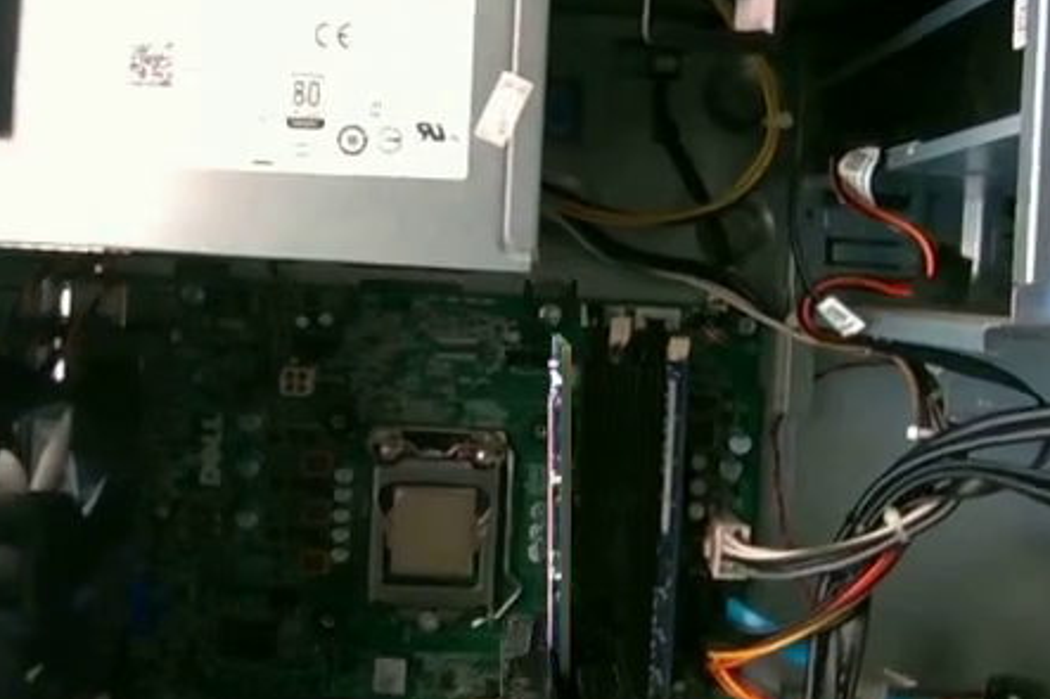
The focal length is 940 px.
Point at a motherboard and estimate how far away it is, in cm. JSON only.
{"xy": [354, 534], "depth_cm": 34.6}
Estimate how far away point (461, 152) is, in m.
0.204
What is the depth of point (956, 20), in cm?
24.7
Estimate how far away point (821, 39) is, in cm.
34.7
